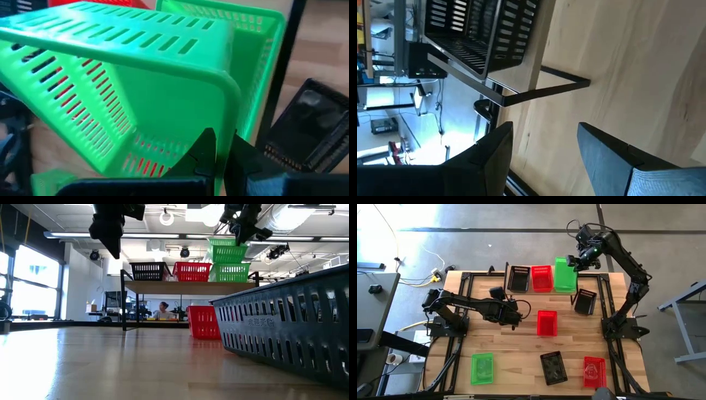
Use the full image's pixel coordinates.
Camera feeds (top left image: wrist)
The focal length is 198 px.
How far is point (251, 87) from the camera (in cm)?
22.4
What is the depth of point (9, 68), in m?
0.11
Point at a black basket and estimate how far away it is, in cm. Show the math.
Pixel: (316, 129)
Endpoints: (293, 168), (345, 96)
Size in pixels = sqrt((345 - 293)^2 + (168 - 96)^2) = 89 px
Real size ≈ 15.5 cm
Depth = focal length * real size / size in pixels = 198 * 15.5 / 89 = 34.5 cm
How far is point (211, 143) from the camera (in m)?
0.08
